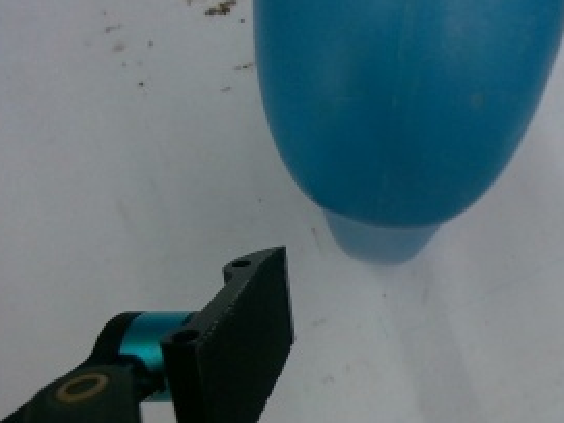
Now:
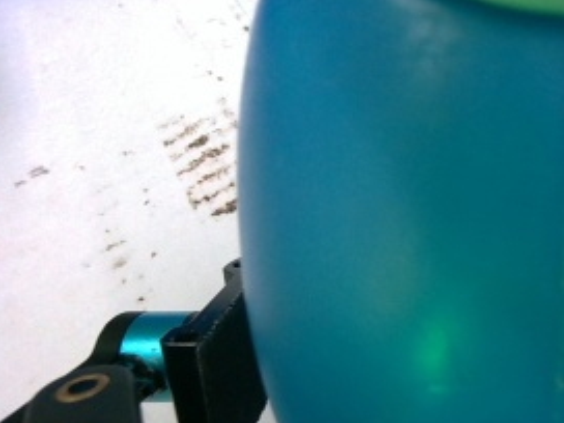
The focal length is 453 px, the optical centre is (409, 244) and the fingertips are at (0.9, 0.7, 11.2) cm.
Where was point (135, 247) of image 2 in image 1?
[133, 32]
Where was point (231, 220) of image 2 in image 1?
[224, 23]
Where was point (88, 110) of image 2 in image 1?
out of view
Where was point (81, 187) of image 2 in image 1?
out of view
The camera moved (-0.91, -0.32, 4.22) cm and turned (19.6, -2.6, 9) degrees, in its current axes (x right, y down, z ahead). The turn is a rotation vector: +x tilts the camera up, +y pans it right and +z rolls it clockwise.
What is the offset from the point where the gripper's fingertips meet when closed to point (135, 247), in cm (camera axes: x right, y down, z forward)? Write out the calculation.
In image 1: (133, 32)
Lens distortion: small
With the camera's turn undone = (133, 32) rotated by (-19.6, 2.6, -9) degrees = (165, 241)
Shift in x = 165 - 135 = 30 px
Pixels from centre = 165 - 409 = -244 px
Depth = (focal length * move right - pixels from centre * move ahead) / shift = (453 * (-0.91) - (-244) * 4.22) / 30 = (-412.23 - (-1029.68)) / 30 = 617.45 / 30 = 20.6 cm
Right of the camera ~ -12.6 cm
Down from the camera ~ 0.2 cm
From the fingertips = (right, down, depth) - fingertips = (-12.6, 0.2, 20.6) - (0.9, 0.7, 11.2) = (-13.5, -0.5, 9.4) cm
If I closed now, would that point be between the fingertips? no
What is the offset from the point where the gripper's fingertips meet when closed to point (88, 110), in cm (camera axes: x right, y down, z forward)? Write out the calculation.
In image 1: out of view, so can't triangulate
Estimated depth ~ 24.7 cm
Right of the camera ~ -17.8 cm
Down from the camera ~ -7.4 cm
From the fingertips = (right, down, depth) - fingertips = (-17.8, -7.4, 24.7) - (0.9, 0.7, 11.2) = (-18.7, -8.1, 13.5) cm
If I closed now, would that point be between the fingertips? no
